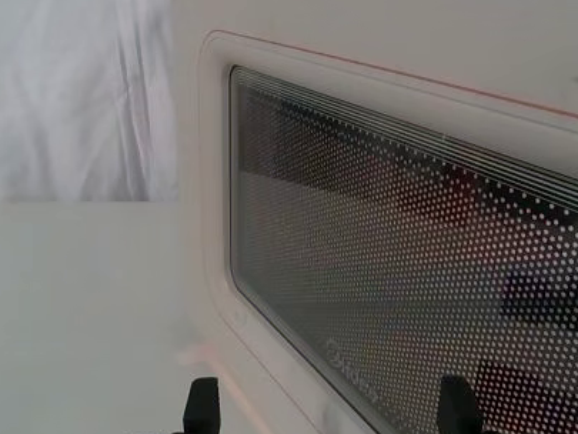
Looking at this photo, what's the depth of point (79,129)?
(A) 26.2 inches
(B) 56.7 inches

A

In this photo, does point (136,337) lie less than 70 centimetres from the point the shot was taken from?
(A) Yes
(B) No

A

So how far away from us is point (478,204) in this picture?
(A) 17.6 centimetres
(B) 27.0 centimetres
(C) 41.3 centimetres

A

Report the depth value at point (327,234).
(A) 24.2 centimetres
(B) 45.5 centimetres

A

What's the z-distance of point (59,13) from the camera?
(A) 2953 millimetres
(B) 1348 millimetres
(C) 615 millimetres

C

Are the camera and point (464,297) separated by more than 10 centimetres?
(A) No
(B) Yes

B

